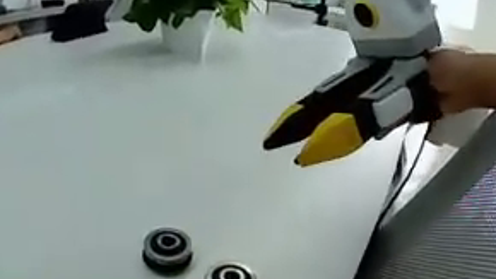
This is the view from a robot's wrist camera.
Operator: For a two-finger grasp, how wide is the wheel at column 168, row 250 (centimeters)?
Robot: 4.2 centimeters
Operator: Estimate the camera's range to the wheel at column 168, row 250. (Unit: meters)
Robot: 0.287 meters
